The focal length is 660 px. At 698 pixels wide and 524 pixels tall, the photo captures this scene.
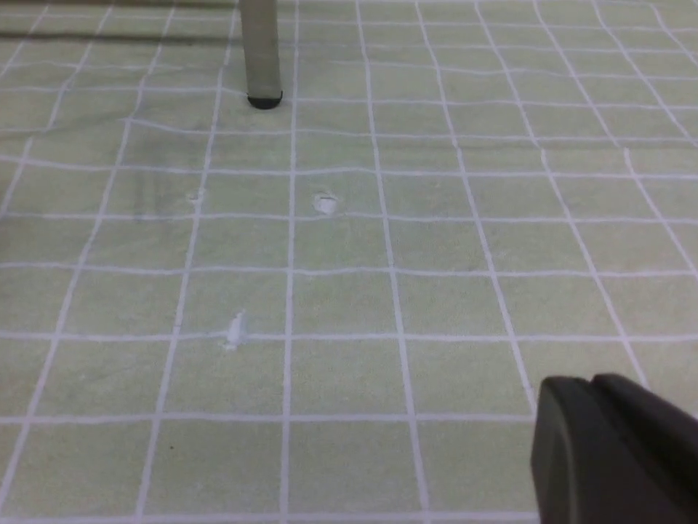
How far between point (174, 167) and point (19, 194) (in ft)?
0.243

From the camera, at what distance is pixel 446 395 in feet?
0.785

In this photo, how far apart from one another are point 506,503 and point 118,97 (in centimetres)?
30.2

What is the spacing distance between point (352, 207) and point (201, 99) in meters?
0.129

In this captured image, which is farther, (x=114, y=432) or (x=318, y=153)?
(x=318, y=153)

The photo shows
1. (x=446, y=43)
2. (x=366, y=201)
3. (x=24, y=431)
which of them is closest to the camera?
(x=24, y=431)

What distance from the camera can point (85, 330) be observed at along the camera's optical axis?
0.250 meters

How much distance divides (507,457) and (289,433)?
0.073 meters

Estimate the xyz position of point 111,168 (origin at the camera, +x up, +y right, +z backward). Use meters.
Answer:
(0.047, -0.120, -0.327)

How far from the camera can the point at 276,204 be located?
314 millimetres

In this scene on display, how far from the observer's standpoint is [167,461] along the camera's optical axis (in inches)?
8.35

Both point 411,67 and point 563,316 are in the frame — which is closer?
point 563,316

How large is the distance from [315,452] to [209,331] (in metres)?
0.066

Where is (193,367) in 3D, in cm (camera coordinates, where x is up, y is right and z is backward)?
(-3.9, -5.7, -24.1)

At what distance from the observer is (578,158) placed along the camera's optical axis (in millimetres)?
359

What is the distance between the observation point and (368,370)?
0.245m

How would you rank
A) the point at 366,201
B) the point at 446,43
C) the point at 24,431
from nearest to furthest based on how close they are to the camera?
the point at 24,431
the point at 366,201
the point at 446,43

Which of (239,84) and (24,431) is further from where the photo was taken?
(239,84)

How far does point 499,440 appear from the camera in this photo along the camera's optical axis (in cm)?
22.7

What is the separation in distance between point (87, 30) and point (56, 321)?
266 mm

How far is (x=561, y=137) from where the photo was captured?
0.373 metres

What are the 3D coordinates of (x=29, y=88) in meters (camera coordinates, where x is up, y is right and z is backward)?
(0.102, -0.188, -0.380)

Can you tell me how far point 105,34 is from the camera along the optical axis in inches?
17.18
